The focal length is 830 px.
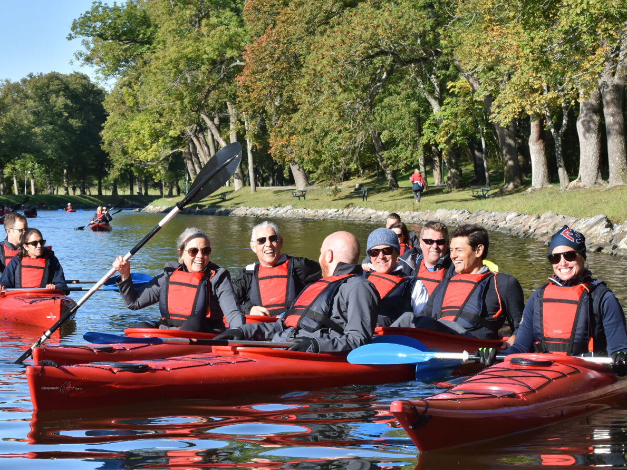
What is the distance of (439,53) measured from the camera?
32.6 metres

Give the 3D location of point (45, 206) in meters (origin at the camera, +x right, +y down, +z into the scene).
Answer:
(-22.19, -2.38, 68.25)

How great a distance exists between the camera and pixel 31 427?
561 cm

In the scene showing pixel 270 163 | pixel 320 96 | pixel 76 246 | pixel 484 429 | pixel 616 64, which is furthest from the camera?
pixel 270 163

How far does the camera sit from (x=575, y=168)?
44.1 metres

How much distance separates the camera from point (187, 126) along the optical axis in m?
51.4

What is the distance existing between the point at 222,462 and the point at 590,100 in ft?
80.4

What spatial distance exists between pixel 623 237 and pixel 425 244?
11.9 meters

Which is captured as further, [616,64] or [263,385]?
[616,64]

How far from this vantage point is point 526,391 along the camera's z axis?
541cm

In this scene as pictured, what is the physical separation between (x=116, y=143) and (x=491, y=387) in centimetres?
5760

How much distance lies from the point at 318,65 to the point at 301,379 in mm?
24877

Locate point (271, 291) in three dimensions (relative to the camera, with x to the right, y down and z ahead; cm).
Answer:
(-38, 52, 764)

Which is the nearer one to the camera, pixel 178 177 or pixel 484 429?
pixel 484 429

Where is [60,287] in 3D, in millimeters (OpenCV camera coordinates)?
(-3246, 681, 10611)

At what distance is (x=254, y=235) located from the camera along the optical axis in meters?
7.59

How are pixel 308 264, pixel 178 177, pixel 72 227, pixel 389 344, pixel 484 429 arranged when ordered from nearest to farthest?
pixel 484 429
pixel 389 344
pixel 308 264
pixel 72 227
pixel 178 177

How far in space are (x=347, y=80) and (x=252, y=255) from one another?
1203 cm

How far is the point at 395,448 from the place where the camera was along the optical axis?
5130 millimetres

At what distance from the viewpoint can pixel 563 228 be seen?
5947 millimetres

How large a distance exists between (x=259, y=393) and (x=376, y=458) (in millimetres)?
1861

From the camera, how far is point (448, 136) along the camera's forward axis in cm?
3343

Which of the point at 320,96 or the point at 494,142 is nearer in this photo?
the point at 320,96
